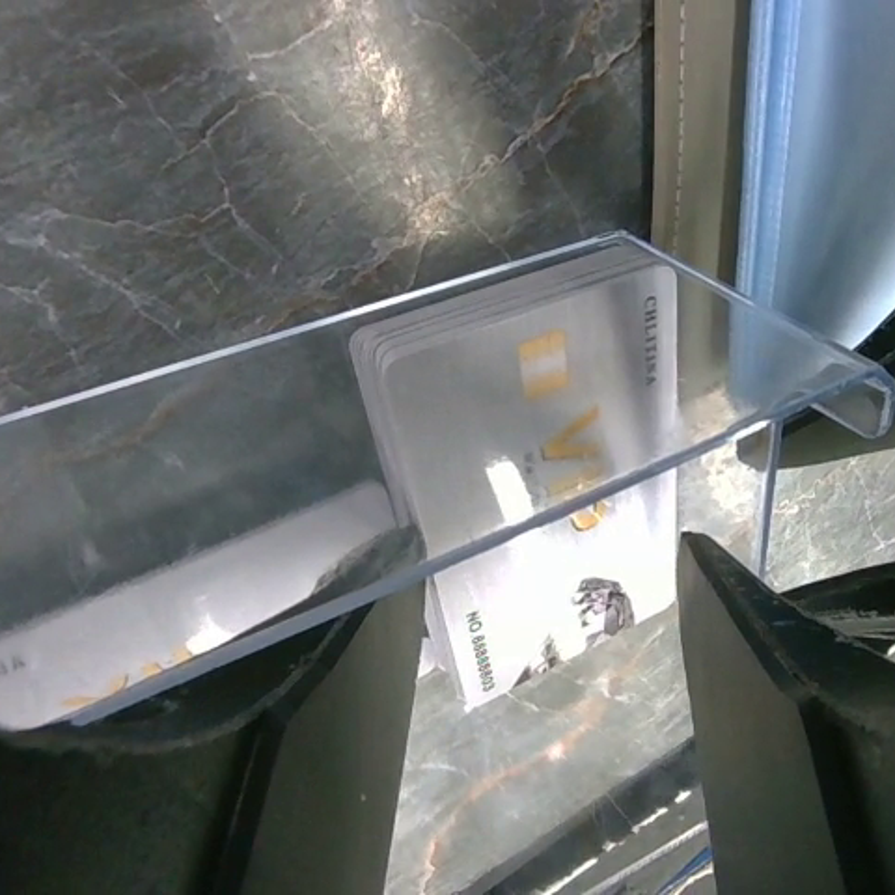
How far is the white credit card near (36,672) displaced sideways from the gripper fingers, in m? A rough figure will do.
0.09 left
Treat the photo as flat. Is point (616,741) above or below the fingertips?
below
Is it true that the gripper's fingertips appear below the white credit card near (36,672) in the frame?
no
